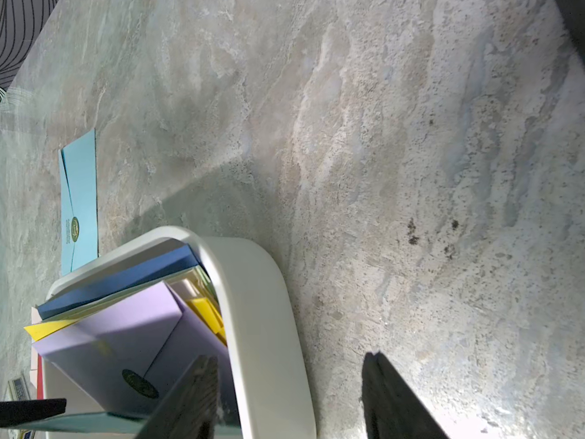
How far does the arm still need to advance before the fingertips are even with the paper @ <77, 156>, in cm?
~30.0 centimetres
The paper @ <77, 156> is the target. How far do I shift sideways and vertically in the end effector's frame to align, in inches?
10.6 inches to the left, 1.5 inches down
